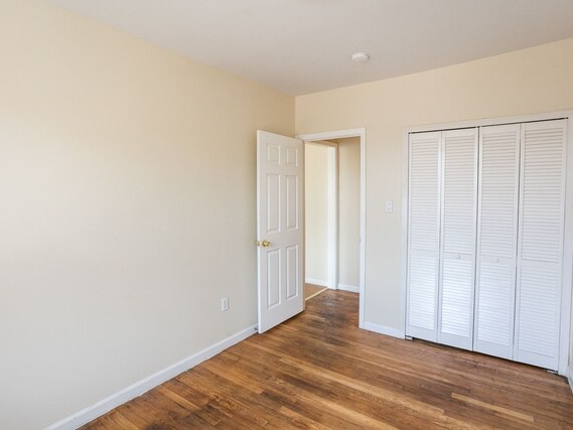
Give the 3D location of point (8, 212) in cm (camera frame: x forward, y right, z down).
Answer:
(177, -145, -1)

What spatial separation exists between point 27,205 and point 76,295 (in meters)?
0.59

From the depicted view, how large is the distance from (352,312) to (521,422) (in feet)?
6.64

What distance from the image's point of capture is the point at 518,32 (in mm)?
2210

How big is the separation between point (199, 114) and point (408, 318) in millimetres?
2667

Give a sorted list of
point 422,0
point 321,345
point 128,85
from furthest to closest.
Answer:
point 321,345, point 128,85, point 422,0

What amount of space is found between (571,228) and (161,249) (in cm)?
305

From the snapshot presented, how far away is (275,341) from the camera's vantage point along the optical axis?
124 inches

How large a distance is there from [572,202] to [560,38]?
1.19 meters

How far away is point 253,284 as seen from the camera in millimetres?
3347

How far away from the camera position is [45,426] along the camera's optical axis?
194 centimetres

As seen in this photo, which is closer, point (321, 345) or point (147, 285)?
point (147, 285)

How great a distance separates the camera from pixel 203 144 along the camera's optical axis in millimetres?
2790

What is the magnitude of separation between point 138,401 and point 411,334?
2.38 meters

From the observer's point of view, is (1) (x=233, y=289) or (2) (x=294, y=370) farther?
(1) (x=233, y=289)

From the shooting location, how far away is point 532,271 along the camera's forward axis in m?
2.53

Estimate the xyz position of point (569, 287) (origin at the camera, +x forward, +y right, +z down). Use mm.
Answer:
(2385, 2111, 541)

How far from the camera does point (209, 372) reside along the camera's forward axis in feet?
8.72

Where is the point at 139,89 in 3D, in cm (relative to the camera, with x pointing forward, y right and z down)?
(234, -103, -88)

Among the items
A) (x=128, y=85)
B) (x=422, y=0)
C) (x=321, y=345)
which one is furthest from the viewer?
(x=321, y=345)

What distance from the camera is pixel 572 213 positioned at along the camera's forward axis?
2350 millimetres

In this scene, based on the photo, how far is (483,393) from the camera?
2262 mm
